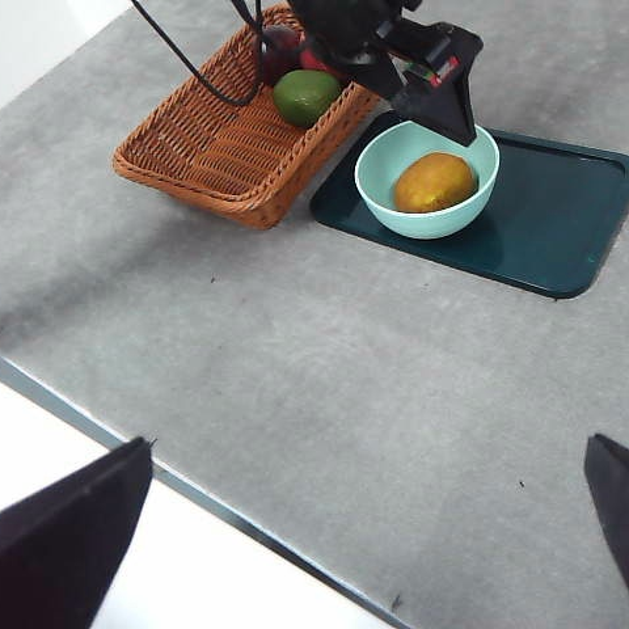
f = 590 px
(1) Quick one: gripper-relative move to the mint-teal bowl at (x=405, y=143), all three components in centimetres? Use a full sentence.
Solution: Seen from the gripper's frame, the fingertips reach the mint-teal bowl by moving 3.4 cm to the right, 2.2 cm up and 44.4 cm forward.
